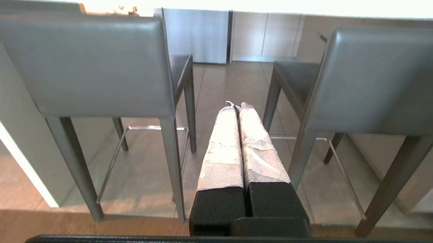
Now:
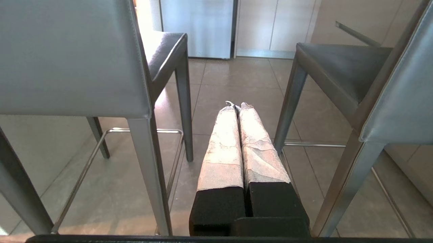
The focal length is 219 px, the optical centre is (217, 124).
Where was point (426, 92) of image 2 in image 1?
[331, 103]
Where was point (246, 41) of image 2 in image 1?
[241, 47]
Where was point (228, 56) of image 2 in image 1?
[224, 61]
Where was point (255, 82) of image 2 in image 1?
[248, 85]
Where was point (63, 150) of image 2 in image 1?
[92, 144]
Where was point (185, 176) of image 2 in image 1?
[190, 164]
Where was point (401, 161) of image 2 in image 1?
[362, 150]
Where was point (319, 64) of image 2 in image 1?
[285, 80]
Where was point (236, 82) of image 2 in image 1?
[231, 85]
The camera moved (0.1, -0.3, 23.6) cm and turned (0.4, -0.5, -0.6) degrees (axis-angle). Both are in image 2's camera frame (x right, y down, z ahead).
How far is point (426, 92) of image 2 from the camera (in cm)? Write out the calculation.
Match in image 1: (331, 103)
Lens distortion: small
With the camera's turn undone = (331, 103) rotated by (-0.4, 0.5, 0.6) degrees = (334, 106)
Shift in x = 334 - 426 = -92 px
Pixels from centre = 334 - 217 = 117 px
Depth = (focal length * move right - pixels from centre * move ahead) / shift = (219 * 0.1 - 117 * 23.6) / (-92) = (21.9 - 2761.2) / (-92) = -2739.3 / (-92) = 29.8 cm
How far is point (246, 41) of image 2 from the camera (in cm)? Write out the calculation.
Match in image 1: (241, 47)
Lens distortion: small
With the camera's turn undone = (241, 47) rotated by (-0.4, 0.5, 0.6) degrees = (244, 49)
Shift in y = 49 - 41 = 8 px, too small to triangulate
Depth ≈ 201.9 cm
